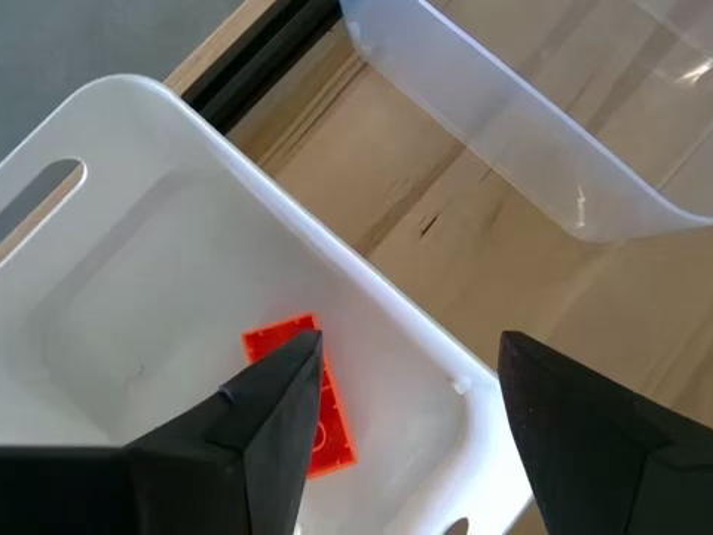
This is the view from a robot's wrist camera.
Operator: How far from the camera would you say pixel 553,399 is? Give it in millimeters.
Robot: 81 mm
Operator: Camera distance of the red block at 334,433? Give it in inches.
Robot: 8.1 in
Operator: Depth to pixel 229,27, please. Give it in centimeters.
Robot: 24.0 cm
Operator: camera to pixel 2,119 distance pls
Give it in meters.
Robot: 0.276 m
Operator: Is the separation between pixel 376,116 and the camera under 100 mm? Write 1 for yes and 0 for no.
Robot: 0
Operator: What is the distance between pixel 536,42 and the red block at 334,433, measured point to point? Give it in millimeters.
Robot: 211 mm
